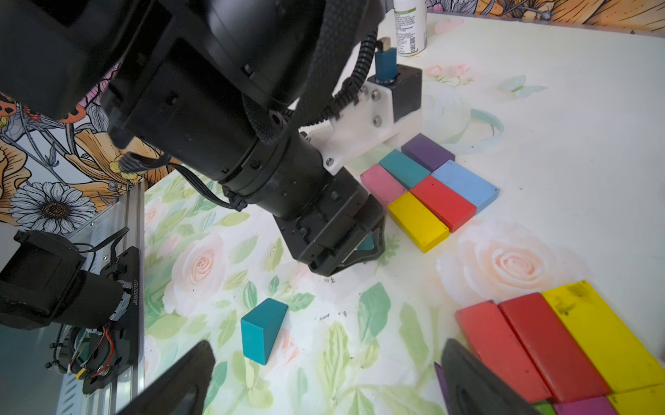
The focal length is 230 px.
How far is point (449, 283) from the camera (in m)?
0.212
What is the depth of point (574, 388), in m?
0.145
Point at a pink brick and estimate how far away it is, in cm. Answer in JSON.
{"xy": [379, 182], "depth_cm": 28.0}
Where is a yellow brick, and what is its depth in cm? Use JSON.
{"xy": [426, 229], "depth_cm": 23.2}
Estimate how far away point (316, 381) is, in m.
0.210
